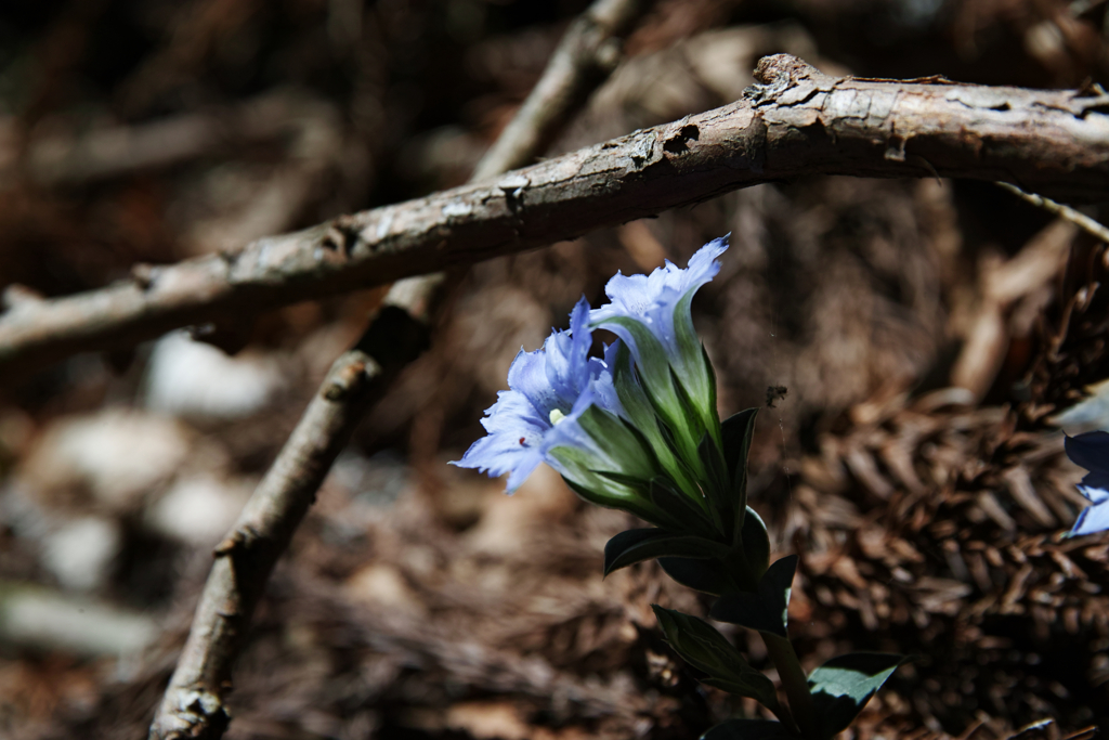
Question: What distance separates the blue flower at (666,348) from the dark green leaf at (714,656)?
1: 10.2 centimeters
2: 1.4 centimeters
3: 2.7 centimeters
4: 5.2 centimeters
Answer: 4: 5.2 centimeters

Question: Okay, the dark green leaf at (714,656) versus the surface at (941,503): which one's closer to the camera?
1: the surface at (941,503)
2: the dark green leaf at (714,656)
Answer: 2: the dark green leaf at (714,656)

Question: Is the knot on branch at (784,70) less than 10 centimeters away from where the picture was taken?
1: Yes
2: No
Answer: 2: No

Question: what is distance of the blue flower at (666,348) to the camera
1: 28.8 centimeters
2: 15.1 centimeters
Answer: 2: 15.1 centimeters

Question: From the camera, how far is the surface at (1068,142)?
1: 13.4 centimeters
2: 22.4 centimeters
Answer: 1: 13.4 centimeters

